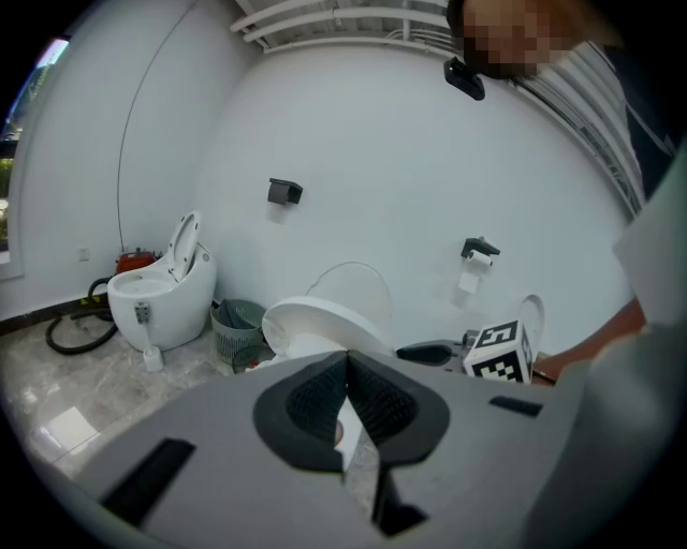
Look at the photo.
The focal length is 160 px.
**Question:** dist the surface at column 424, row 191 to the surface at column 388, row 212, in centimeters?
**Answer:** 22.7 centimetres

**Question:** Estimate the distance that separates the surface at column 257, row 214 and the surface at column 442, row 179. In centimeters, please.
**Answer:** 111.8 centimetres

**Question:** Depth reading at the surface at column 257, row 214, in centimeters?
**Answer:** 94.9 centimetres

**Question:** How much farther off is the surface at column 228, row 207 than the surface at column 453, row 359, in centimeters?
**Answer:** 80.5 centimetres

